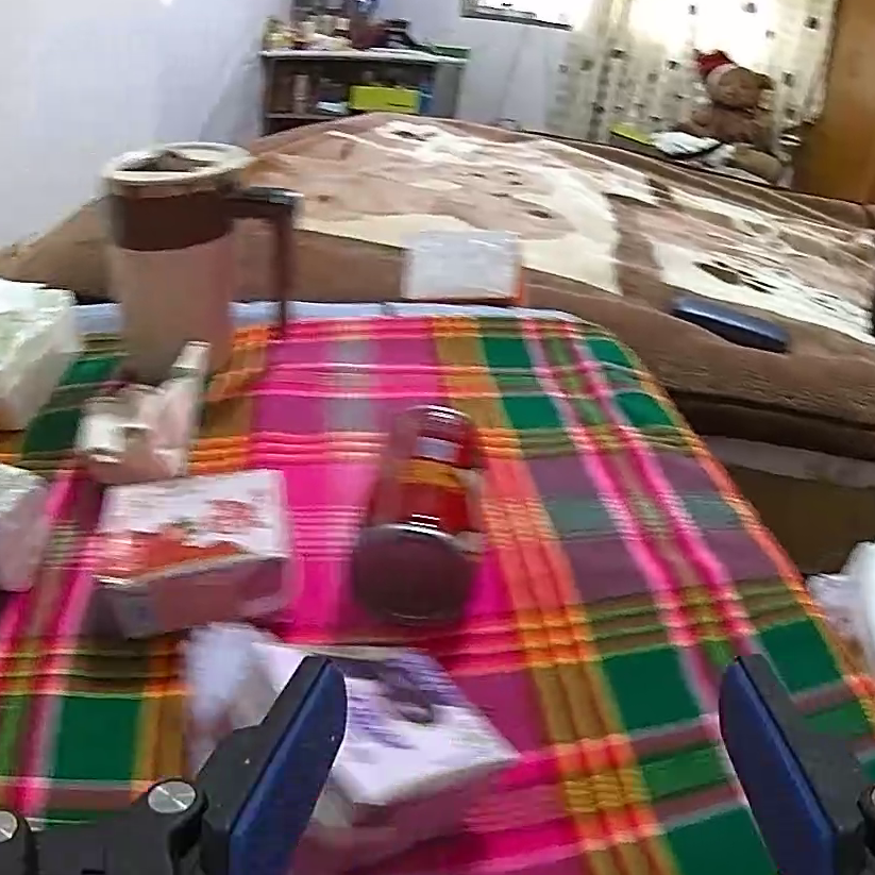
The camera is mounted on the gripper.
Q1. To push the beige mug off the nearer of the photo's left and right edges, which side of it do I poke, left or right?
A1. Right.

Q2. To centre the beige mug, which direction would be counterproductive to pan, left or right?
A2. Right.

